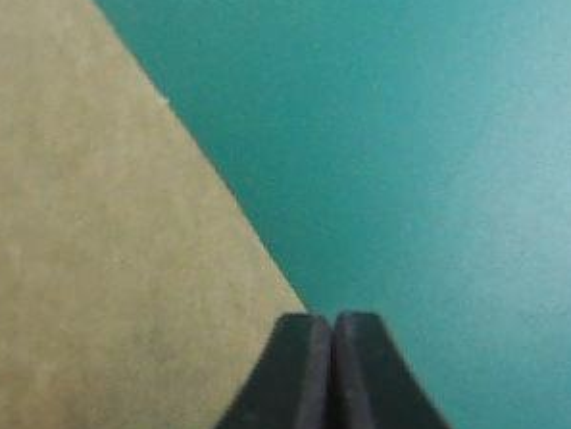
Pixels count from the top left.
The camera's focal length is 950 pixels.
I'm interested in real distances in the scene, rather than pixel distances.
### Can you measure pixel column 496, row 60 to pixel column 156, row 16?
10.6 centimeters.

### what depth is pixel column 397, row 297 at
26.1 centimeters.

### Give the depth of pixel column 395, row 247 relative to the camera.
26.2 centimeters.

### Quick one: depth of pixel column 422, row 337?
25.8 centimeters.

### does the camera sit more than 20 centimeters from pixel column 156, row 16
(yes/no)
Yes.

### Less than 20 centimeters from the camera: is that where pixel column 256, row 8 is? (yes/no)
No.

